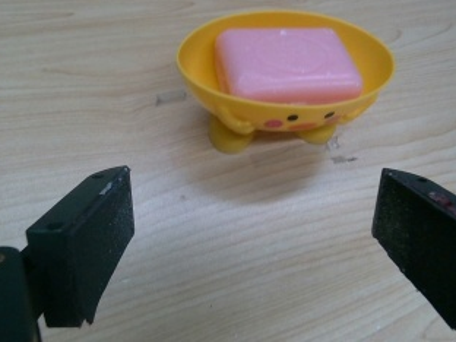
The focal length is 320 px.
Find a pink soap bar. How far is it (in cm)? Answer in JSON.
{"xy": [287, 65], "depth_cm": 17.1}
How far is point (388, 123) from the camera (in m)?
0.238
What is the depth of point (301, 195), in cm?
19.7
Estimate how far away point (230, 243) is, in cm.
17.6
